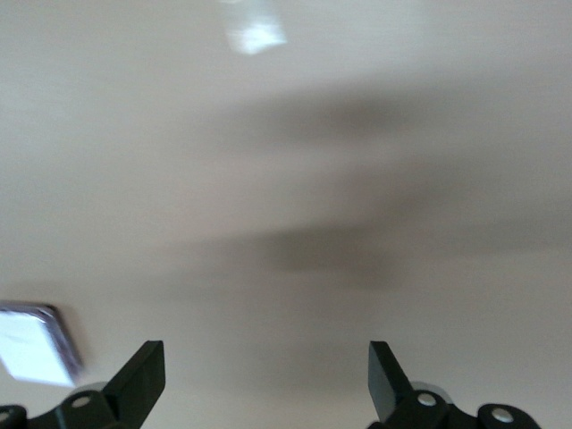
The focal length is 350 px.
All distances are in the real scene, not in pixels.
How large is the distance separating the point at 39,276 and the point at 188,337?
0.473 feet

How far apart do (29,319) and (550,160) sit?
16.38 inches

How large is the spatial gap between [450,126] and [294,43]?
99mm

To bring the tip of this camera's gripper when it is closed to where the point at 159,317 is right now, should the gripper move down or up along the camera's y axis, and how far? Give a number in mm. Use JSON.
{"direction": "down", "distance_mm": 24}

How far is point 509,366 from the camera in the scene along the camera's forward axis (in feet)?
0.839

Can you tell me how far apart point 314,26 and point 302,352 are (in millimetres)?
236

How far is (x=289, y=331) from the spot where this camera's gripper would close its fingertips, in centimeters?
11.8

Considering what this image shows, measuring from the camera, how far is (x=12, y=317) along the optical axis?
0.313 m

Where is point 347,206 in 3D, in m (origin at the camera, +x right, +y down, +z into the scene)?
(0.038, -0.007, 0.227)

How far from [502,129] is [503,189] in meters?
0.037

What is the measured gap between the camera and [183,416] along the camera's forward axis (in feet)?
1.137

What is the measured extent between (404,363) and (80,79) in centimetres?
30.9

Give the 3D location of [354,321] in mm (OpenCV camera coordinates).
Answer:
(50, 78, 263)

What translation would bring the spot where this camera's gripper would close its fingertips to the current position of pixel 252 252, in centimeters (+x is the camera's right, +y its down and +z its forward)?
(-1.6, -3.7, 9.0)

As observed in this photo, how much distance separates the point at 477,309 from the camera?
0.241 metres

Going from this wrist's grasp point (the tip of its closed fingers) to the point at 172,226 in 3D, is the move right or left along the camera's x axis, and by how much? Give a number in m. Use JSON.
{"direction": "left", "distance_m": 0.076}

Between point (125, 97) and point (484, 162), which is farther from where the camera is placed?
point (125, 97)

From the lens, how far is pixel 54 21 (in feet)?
0.687

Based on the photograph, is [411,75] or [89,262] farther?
[89,262]

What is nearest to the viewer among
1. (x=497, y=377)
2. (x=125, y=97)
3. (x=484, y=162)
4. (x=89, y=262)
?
(x=484, y=162)

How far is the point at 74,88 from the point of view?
226 mm

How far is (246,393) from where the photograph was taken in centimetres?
31.7

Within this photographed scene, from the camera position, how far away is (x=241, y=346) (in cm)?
29.4

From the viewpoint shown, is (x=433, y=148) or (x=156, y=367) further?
(x=433, y=148)

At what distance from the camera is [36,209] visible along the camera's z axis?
0.275 metres

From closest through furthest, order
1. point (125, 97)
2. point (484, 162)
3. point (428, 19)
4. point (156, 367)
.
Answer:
point (156, 367) < point (428, 19) < point (484, 162) < point (125, 97)

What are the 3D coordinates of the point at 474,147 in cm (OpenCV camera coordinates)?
(10.7, -4.1, 19.8)
